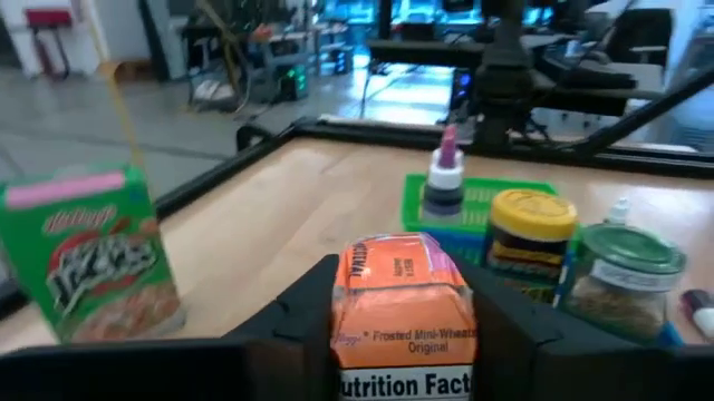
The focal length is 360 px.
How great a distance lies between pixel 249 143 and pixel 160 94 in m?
5.328

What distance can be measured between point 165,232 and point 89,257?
0.598 feet

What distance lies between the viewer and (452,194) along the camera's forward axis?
0.972 feet

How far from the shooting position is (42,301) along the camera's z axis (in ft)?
0.701

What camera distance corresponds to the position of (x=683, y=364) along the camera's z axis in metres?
0.038

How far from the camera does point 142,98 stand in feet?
15.980

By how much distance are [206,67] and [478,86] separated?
498.5 cm

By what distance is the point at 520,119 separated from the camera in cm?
61.3

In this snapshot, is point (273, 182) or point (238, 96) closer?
point (273, 182)

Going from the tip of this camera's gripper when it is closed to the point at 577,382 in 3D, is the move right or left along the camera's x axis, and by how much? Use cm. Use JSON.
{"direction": "right", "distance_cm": 2.3}

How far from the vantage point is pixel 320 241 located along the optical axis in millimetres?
382

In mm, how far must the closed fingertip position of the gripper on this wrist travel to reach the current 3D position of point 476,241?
189

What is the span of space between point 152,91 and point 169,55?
58.3 centimetres

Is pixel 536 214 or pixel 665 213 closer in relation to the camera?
pixel 536 214

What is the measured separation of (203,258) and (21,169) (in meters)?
3.323

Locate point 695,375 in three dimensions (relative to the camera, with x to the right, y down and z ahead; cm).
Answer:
(3.5, 1.8, 3.7)

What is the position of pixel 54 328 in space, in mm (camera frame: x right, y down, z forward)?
(-191, 77, 223)

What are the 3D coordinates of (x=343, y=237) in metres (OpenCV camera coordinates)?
(-0.018, 0.036, 0.388)

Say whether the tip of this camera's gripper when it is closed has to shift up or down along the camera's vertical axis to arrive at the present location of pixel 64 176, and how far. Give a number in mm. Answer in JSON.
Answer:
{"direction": "up", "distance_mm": 35}

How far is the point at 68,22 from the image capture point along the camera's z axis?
5145 mm

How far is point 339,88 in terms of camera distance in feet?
17.011

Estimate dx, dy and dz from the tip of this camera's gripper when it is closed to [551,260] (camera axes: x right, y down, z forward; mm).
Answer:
(99, 13, 95)

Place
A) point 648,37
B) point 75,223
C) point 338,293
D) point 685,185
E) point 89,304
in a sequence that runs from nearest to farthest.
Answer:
point 338,293, point 75,223, point 89,304, point 685,185, point 648,37

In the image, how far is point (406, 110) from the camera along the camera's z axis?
378.0cm

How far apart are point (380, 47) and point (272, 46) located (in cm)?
413.2

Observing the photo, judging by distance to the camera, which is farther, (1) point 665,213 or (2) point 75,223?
(1) point 665,213

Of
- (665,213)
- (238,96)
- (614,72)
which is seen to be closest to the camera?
(665,213)
